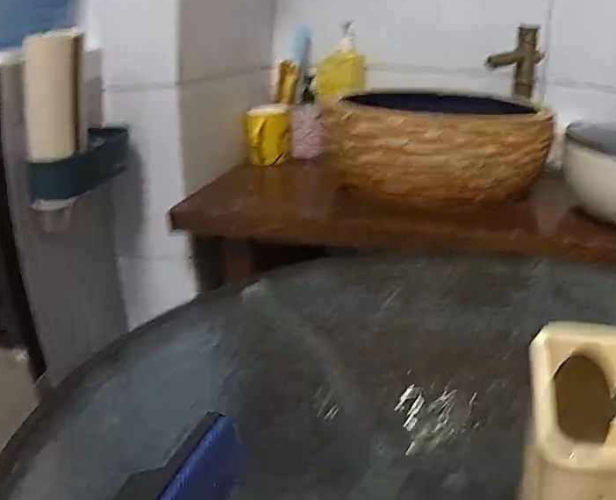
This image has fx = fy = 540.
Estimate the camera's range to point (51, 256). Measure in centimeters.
Approximately 78.8 centimeters.
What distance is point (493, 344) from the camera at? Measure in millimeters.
Approximately 456 millimeters.
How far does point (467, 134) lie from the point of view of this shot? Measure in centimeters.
Approximately 69.2 centimeters.
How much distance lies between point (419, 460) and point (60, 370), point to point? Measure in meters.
Approximately 0.710 meters.
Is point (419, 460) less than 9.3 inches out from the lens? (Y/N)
N.
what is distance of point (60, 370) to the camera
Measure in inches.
Approximately 32.8 inches.
